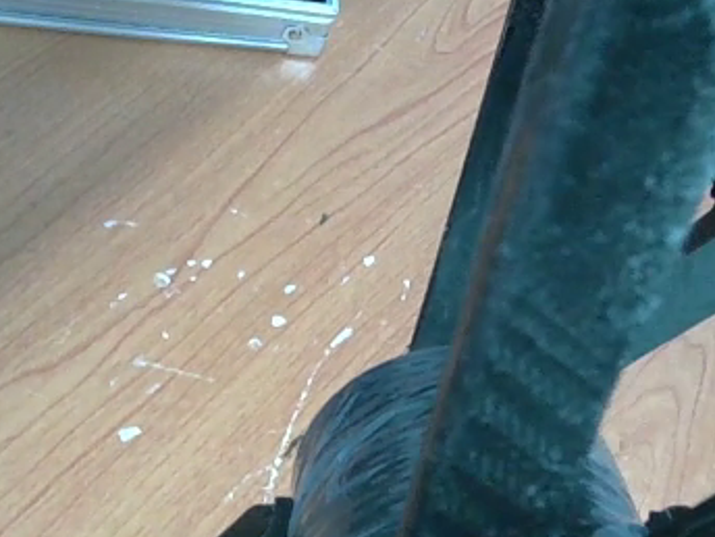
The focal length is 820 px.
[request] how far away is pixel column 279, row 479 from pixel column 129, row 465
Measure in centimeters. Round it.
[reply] Straight line: 5 centimeters.
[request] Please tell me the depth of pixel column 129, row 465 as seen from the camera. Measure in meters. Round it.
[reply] Roughly 0.28 meters from the viewpoint.
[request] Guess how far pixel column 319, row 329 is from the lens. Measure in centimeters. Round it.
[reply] 31 centimeters or so.
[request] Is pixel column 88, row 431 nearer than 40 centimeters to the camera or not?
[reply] yes
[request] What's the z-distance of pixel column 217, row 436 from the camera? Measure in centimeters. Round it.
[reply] About 29 centimeters.
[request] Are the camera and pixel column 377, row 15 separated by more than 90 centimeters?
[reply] no
